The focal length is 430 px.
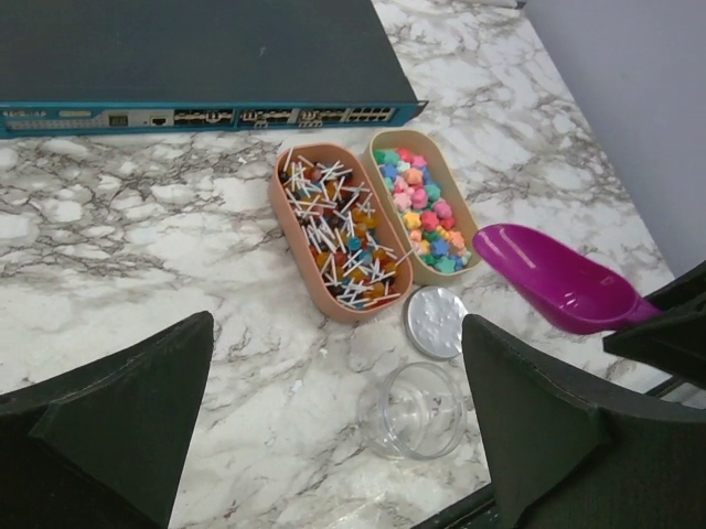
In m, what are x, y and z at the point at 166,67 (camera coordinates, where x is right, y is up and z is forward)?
(-0.189, 0.200, 0.424)

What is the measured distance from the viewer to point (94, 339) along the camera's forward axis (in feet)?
1.14

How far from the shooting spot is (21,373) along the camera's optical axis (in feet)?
1.06

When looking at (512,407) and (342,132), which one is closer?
(512,407)

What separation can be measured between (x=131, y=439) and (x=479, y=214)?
540 mm

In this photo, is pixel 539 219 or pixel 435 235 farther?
pixel 539 219

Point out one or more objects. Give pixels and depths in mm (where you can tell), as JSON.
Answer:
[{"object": "clear empty jar", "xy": [410, 411]}, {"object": "silver lid", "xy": [436, 322], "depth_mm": 473}, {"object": "candies", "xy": [425, 213], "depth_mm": 494}]

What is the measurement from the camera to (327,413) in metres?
0.40

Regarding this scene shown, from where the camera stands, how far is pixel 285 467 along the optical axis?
0.37 metres

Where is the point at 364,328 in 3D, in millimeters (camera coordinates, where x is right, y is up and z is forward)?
(8, -61, 448)

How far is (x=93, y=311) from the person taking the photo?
0.36m

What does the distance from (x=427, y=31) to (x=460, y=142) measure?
0.22m

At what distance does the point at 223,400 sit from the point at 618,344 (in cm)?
31.1

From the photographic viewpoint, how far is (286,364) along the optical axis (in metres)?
0.40

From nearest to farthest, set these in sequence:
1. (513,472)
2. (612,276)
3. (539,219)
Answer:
1. (513,472)
2. (612,276)
3. (539,219)

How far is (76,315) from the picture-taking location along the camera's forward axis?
0.35 metres

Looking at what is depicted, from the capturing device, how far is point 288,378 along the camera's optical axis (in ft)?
1.30

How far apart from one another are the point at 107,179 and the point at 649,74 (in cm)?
81.4
